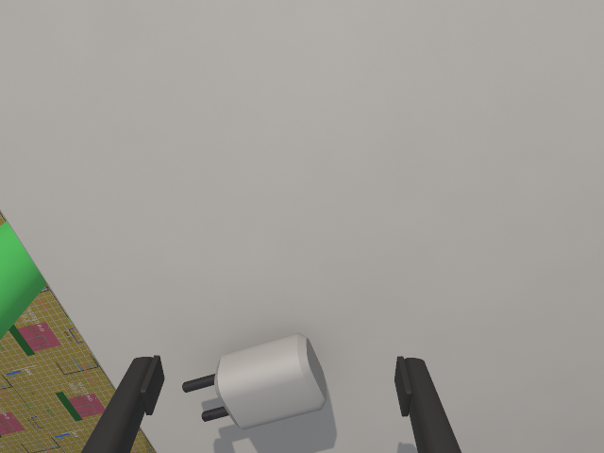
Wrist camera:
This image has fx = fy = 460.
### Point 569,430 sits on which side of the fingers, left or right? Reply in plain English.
To line up with point 569,430, the gripper must shift right.

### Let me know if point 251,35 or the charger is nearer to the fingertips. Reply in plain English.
In the comparison of point 251,35 and the charger, the gripper's nearest is the charger.

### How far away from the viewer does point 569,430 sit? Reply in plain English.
In this image, the depth of point 569,430 is roughly 22.8 cm.

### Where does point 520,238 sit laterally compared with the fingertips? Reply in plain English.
The left/right gap between the gripper fingers and point 520,238 measures 9.1 cm right.

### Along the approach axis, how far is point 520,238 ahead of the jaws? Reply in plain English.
Along where the gripper points, the separation between its tips and point 520,238 is 4.1 cm.

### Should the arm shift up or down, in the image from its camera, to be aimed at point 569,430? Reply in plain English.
Aiming the end effector at point 569,430 requires, in the camera image, a move down.

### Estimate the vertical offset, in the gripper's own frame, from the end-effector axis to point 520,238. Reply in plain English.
Looking through the wrist camera, the vertical separation between the gripper's forward line and point 520,238 is 2.7 cm up.

